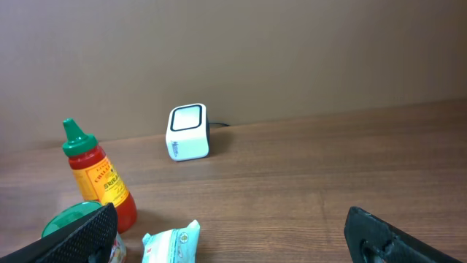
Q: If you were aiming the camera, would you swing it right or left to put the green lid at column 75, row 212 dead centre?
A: Left
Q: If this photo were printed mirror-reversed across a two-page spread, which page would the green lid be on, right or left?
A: Right
